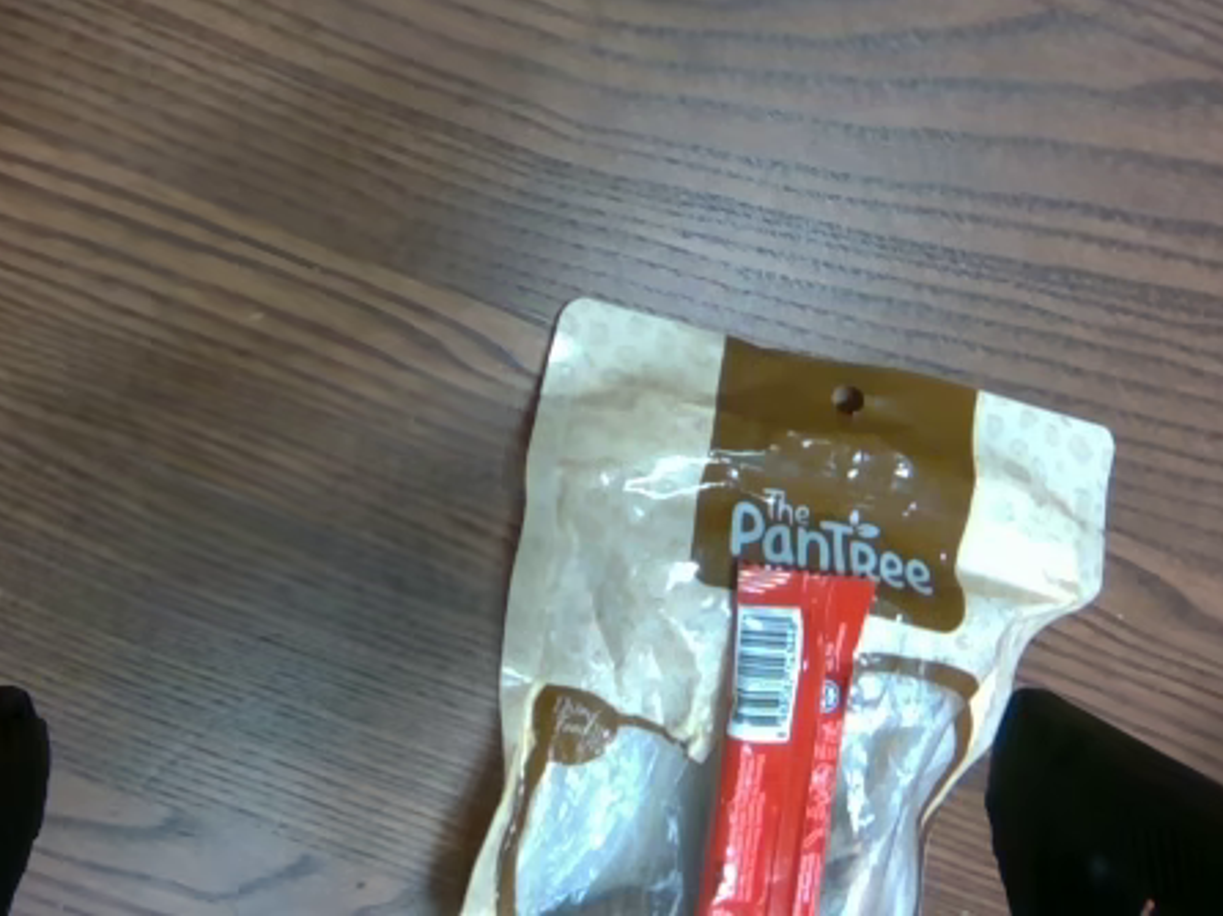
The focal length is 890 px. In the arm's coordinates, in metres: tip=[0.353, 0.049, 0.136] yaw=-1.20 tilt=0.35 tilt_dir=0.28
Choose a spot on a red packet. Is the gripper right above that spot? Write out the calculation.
Red packet: pixel (796, 610)
Where the gripper would land: (482, 491)
Error right in the image ~ 0.076 m
Error up in the image ~ -0.023 m
Image right, in the arm's axes = (cos(yaw), sin(yaw)) = (cos(-1.20), sin(-1.20)) = (0.362, -0.932)
Image up, in the arm's axes = (-sin(yaw), cos(yaw)) = (0.932, 0.362)
Move = error right * image right + error up * image up = 0.076 * (0.362, -0.932) + (-0.023) * (0.932, 0.362) = (0.006, -0.079) m
New position = tip + move = (0.353, 0.049) + (0.006, -0.079) = (0.359, -0.030) m
Distance to move = sqrt(0.006**2 + (-0.079)**2) = 0.079 m
Lined up (within 0.02 m)? 0.079 >= 0.02, so no
